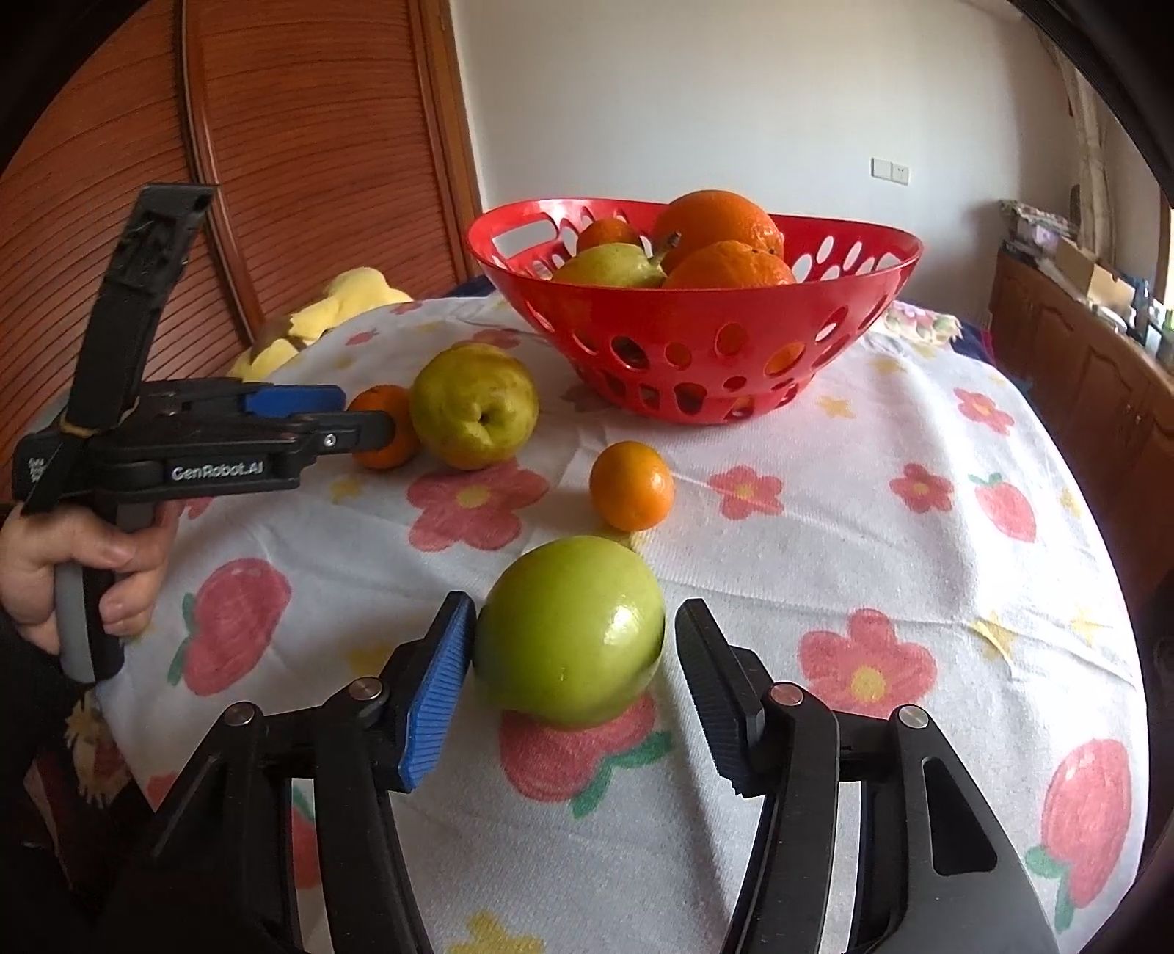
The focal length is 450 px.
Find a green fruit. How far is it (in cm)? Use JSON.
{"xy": [569, 641], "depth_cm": 9.5}
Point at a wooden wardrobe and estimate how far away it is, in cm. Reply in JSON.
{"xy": [381, 147], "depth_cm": 80.8}
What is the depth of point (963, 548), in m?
0.14
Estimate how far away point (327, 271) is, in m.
0.81
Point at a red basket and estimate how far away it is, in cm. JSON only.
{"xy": [682, 356], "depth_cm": 16.5}
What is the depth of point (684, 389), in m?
0.19
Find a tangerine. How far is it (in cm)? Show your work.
Position in the image: (629, 485)
Edge pixels: (610, 445), (651, 526)
Size in pixels = sqrt((651 - 610)^2 + (526 - 445)^2) = 91 px
True size ≈ 3.4 cm
Depth = focal length * true size / size in pixels = 450 * 3.4 / 91 = 16.8 cm
